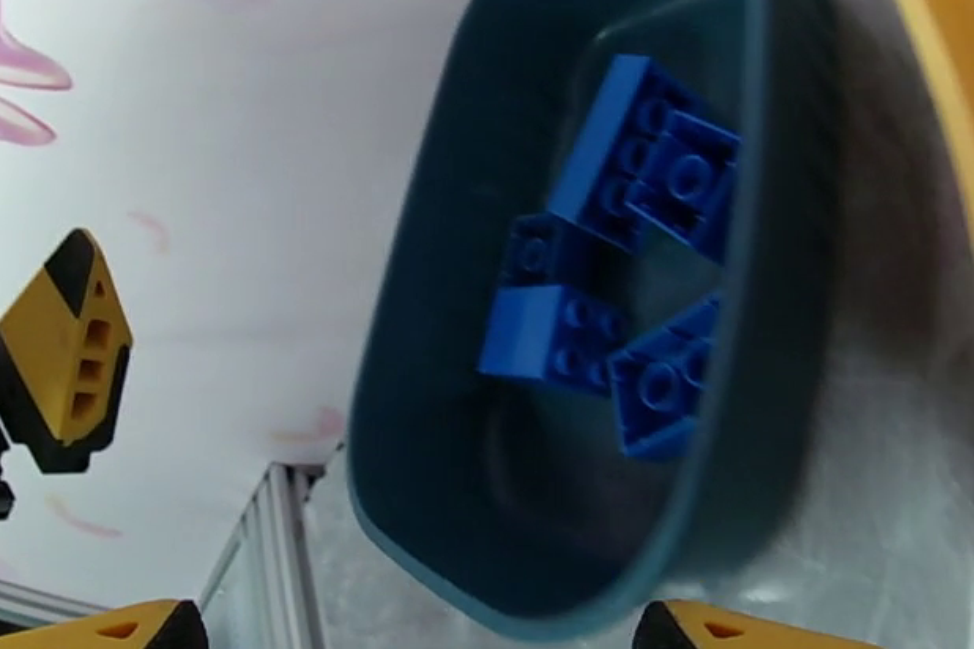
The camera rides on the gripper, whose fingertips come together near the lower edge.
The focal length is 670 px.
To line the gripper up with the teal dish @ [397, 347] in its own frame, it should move 0.8 cm to the left and 4.5 cm down.
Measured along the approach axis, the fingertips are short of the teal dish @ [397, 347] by 16.2 cm.
